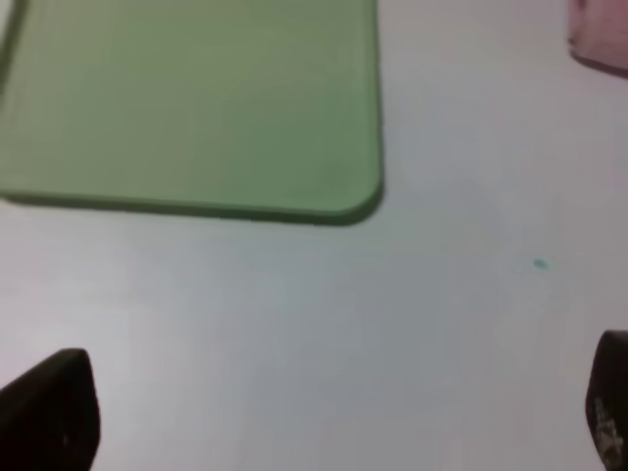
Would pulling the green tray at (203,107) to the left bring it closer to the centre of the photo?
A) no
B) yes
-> A
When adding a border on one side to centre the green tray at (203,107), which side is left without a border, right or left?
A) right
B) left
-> A
